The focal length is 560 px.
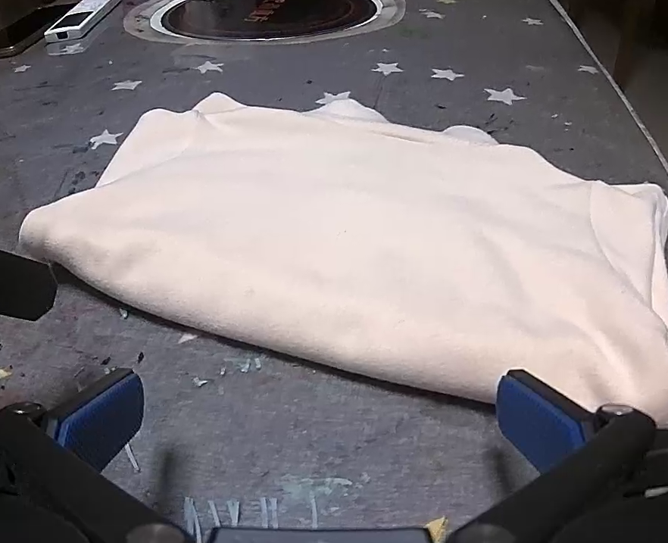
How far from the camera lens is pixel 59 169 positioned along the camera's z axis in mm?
308

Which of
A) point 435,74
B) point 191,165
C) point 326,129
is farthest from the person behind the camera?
point 435,74

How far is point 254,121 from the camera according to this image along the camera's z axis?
29.9 cm

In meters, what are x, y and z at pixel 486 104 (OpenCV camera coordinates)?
(0.109, -0.118, 0.377)

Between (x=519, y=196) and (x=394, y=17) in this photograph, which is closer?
(x=519, y=196)

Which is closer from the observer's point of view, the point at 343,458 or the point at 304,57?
the point at 343,458

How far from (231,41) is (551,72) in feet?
0.950

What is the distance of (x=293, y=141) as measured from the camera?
0.943ft

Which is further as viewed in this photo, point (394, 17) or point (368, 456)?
point (394, 17)

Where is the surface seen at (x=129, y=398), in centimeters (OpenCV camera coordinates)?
(-4.4, 2.8, 11.4)

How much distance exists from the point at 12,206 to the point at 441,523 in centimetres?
27.1

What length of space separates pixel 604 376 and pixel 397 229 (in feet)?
0.342

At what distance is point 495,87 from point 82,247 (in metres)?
0.319

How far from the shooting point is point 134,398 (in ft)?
0.381

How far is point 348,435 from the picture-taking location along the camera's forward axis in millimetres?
183

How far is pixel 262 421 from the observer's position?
187 millimetres

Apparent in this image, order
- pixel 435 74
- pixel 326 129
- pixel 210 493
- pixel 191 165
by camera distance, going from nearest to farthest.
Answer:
pixel 210 493
pixel 191 165
pixel 326 129
pixel 435 74

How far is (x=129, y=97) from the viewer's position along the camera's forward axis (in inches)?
15.05

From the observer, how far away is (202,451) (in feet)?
0.578

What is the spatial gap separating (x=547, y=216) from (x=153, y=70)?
0.334 metres

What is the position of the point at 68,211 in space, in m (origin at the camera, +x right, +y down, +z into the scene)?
(-0.114, -0.025, 0.222)

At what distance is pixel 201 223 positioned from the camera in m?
0.228

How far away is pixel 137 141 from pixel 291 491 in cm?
20.1
